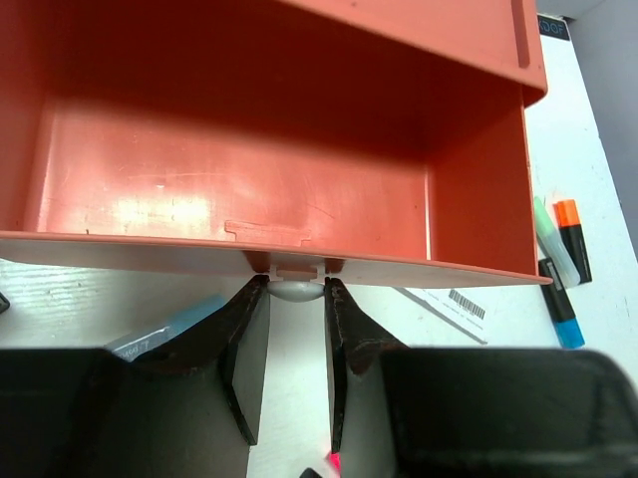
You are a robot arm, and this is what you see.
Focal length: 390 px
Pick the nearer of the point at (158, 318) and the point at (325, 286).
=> The point at (325, 286)
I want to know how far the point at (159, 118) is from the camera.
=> About 17 cm
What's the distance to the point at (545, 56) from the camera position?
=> About 56 cm
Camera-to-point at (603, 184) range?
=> About 55 cm
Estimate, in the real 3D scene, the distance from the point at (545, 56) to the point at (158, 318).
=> About 62 cm
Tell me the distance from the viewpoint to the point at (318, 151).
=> About 20 cm
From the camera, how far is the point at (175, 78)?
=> About 17 cm
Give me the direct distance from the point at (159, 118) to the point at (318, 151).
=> About 7 cm
